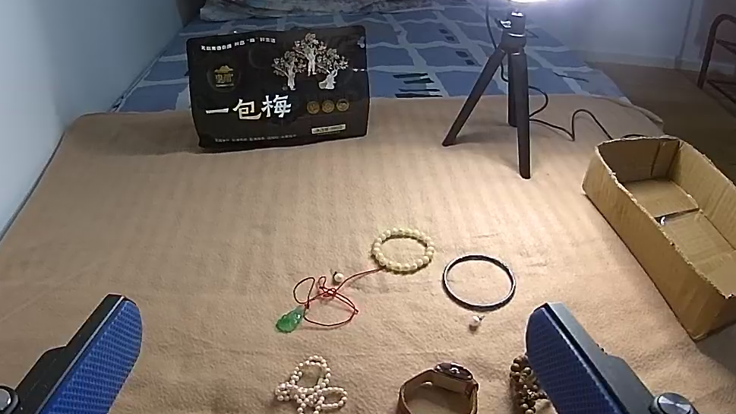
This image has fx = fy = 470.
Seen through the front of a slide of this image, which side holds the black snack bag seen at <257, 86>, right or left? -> left
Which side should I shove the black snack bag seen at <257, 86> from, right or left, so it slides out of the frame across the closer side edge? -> right
